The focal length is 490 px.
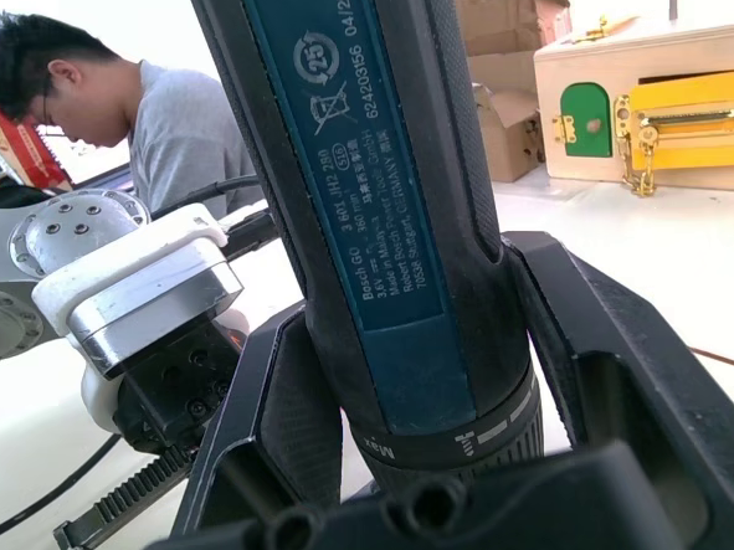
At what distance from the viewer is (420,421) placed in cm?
7.7

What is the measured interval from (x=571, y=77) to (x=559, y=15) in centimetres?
21.7

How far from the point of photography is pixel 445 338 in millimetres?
71

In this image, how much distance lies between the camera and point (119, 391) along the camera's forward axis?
0.154 meters

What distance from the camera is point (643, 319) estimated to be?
6.0 centimetres

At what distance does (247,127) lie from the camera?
6.5cm

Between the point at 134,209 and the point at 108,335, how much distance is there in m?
0.099

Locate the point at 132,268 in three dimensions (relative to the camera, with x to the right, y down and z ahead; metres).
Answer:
(-0.063, -0.002, 0.134)

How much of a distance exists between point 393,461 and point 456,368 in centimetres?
2.2

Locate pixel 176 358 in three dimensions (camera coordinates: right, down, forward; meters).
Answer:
(-0.058, 0.025, 0.151)

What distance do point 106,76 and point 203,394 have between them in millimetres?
908

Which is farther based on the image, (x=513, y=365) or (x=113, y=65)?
(x=113, y=65)

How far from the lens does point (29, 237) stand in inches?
7.87

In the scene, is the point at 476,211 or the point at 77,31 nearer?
the point at 476,211

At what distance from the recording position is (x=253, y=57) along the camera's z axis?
0.060 meters

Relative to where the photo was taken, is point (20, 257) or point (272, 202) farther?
point (20, 257)

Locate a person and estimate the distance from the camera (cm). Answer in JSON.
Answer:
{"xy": [117, 107], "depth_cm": 88.5}

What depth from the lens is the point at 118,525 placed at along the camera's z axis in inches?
6.66
